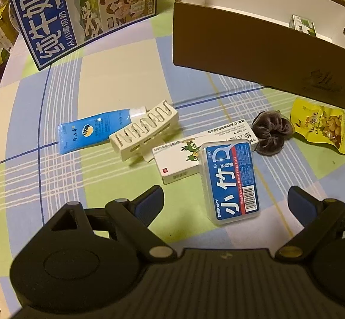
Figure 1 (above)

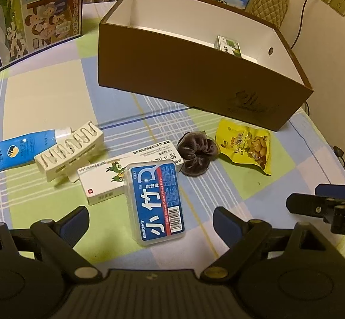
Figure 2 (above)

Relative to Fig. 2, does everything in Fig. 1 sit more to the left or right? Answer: Right.
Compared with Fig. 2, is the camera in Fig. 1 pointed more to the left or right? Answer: Left.
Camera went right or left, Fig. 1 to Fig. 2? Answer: Right.
